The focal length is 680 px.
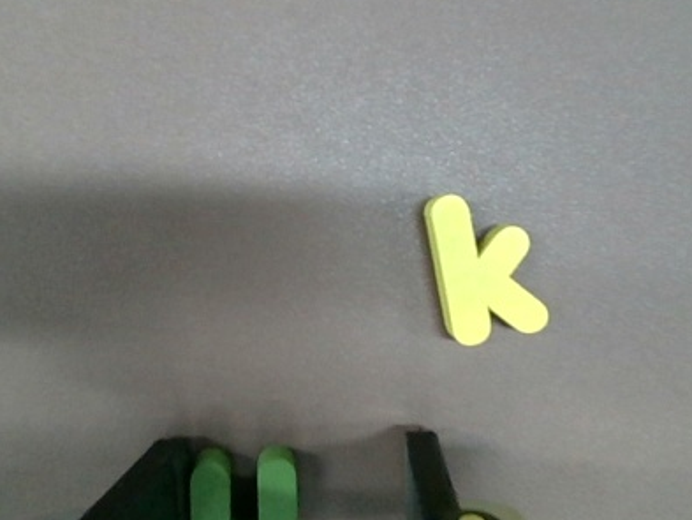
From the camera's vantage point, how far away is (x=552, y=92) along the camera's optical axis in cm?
15.5

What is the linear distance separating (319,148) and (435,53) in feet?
0.11

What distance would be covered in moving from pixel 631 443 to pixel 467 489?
4.1 centimetres

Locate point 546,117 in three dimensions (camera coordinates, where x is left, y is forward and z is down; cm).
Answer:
(-4.6, 15.6, -3.3)

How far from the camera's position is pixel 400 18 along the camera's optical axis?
0.15 m

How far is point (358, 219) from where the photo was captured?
153 mm

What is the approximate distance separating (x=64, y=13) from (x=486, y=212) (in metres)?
0.10

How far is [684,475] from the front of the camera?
0.547ft

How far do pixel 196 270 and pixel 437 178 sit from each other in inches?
2.27

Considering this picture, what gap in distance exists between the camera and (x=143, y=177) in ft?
0.48

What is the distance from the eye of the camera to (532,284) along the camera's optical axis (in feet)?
0.52

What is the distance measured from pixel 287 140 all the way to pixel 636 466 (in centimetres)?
11.2

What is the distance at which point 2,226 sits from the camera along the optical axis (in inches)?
5.71

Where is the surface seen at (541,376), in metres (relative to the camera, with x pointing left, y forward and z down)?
(-0.045, 0.161, 0.027)

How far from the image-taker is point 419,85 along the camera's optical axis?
5.98 inches

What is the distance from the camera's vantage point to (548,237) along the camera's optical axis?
158mm

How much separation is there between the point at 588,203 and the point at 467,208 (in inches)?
1.27

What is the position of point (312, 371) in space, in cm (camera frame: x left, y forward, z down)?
(0.8, 15.5, 2.5)
